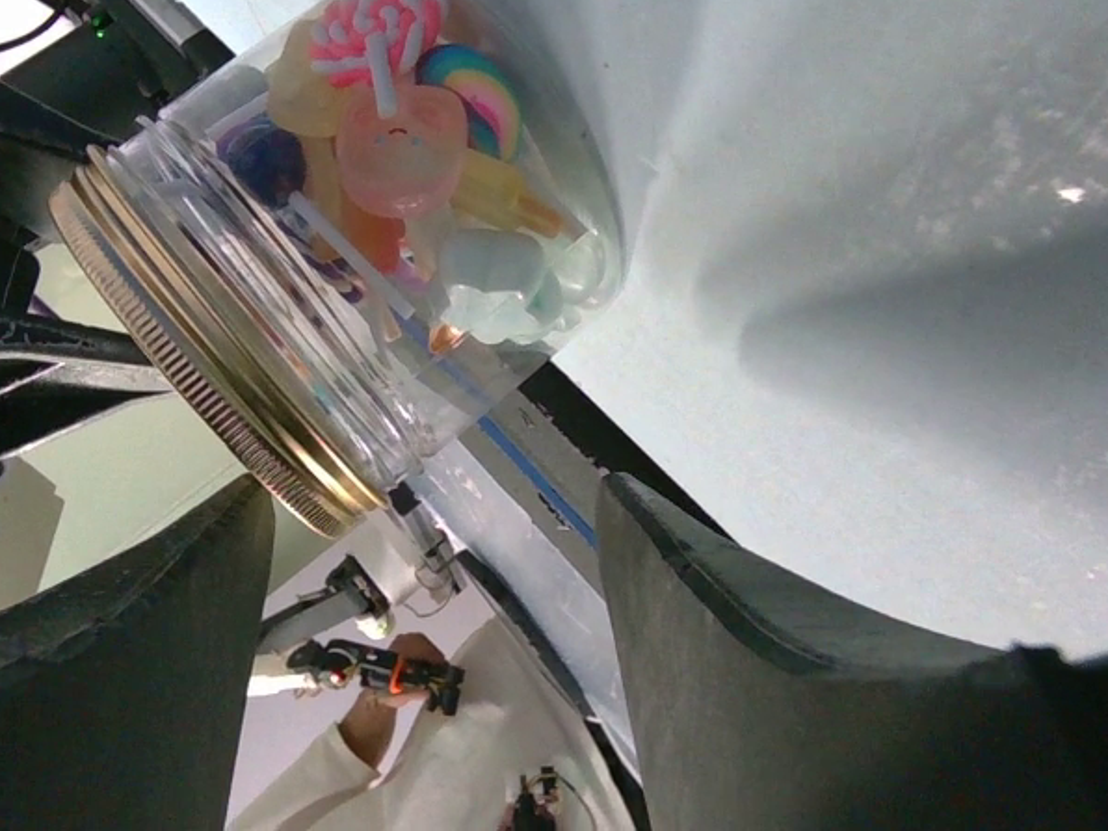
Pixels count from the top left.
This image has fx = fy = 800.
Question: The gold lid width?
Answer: 0.016 m

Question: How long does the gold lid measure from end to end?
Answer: 0.068 m

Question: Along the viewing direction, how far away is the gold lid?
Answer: 0.110 m

